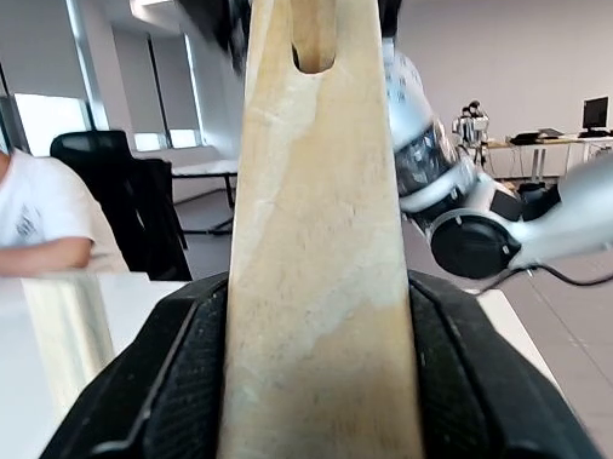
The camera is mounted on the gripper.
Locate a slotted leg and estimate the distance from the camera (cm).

x=313, y=254, 7.8 cm

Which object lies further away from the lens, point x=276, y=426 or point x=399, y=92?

point x=399, y=92

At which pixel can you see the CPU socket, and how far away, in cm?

This photo doesn't show any CPU socket.

